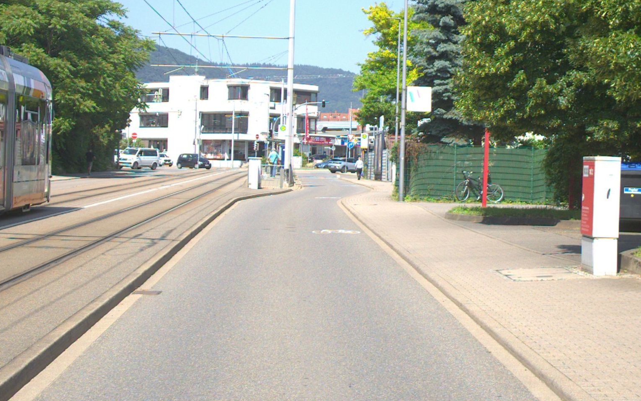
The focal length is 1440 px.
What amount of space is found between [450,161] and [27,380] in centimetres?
3833

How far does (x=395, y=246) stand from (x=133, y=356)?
1385cm

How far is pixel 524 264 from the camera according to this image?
19.6m

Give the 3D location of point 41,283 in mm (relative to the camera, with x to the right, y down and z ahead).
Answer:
(-2929, 864, 15138)

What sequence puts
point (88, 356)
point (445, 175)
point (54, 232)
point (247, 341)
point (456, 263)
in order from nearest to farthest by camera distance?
point (88, 356)
point (247, 341)
point (456, 263)
point (54, 232)
point (445, 175)

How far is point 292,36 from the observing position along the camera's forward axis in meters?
72.1

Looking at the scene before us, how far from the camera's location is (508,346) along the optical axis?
11.9 metres

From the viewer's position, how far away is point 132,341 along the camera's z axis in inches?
471

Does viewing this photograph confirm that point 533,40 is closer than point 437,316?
No

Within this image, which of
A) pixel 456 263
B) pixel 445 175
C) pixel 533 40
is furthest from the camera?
pixel 445 175

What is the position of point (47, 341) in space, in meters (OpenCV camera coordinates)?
(-2.06, 1.06, 10.92)

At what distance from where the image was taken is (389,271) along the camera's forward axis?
63.4ft

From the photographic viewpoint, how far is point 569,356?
10983 millimetres

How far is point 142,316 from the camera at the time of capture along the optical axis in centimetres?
1374

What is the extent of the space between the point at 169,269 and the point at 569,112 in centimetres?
1449

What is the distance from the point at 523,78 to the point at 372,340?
18029mm

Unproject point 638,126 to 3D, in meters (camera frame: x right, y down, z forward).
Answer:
(6.37, -1.48, 28.90)

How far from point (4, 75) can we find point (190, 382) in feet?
58.0

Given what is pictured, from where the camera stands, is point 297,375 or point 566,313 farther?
point 566,313

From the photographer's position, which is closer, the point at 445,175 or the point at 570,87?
the point at 570,87

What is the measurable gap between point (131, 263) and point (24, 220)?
982 cm

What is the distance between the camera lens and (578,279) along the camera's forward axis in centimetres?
1718

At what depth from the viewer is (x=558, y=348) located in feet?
37.7
